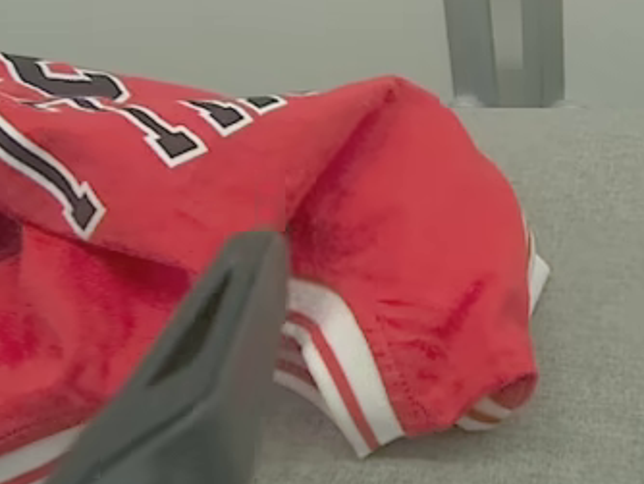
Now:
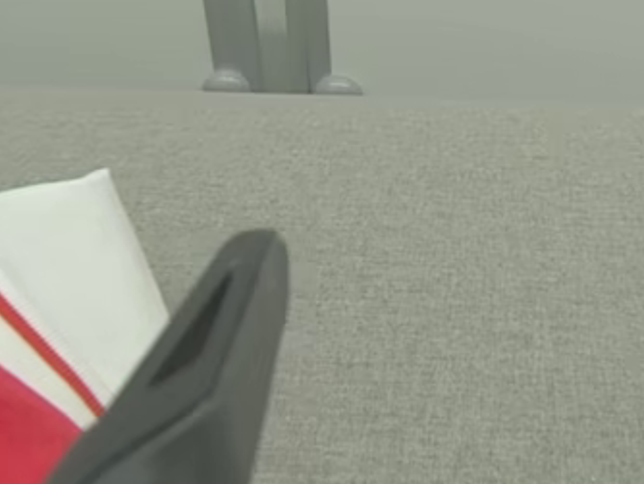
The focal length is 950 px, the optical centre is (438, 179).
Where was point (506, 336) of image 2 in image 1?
out of view
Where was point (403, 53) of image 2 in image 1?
[636, 75]
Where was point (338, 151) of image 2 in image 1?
[617, 153]
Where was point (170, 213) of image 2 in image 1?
hidden
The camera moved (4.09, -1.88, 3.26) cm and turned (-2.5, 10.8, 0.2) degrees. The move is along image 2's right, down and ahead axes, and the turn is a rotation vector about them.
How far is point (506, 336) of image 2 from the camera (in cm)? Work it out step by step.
Match in image 1: out of view, so can't triangulate
Estimated depth ≈ 28.8 cm
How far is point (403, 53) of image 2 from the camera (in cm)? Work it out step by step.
Match in image 1: (636, 75)
Lens distortion: small
Corrected for the turn = (636, 75) rotated by (2.5, -10.8, -0.2) degrees = (454, 35)
Disparity in x = 454 - 403 = 51 px
Pixels from centre = 454 - 438 = 16 px
Depth = (focal length × move right - pixels from centre × move ahead) / disparity = (950 × 4.09 - 16 × 3.26) / 51 = (3885.5 - 52.16) / 51 = 3833.34 / 51 = 75.2 cm
